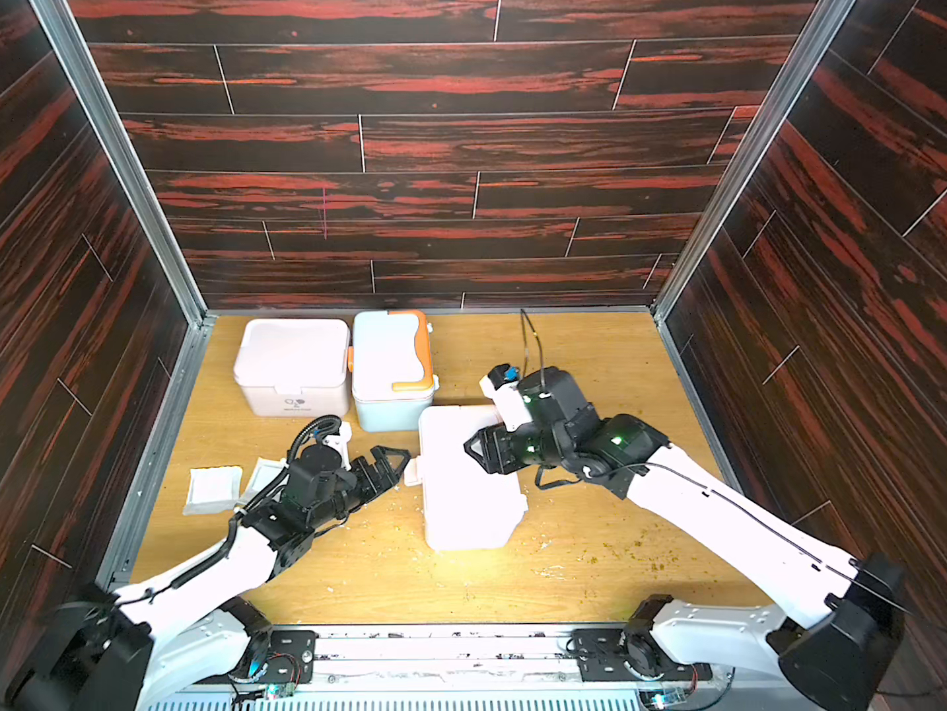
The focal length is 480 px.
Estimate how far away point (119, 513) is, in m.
0.950
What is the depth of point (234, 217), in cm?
102.7
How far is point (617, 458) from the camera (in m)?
0.513
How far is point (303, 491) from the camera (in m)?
0.633
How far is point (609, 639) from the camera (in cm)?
76.5
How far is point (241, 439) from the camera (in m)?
1.008
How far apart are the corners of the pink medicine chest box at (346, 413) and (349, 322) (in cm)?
19.1
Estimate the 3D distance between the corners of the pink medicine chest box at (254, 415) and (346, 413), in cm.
19.1
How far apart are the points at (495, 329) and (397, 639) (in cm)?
70.6
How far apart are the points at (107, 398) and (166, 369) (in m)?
0.222
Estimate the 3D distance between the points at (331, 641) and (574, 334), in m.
0.838
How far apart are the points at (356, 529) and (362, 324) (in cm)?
40.2
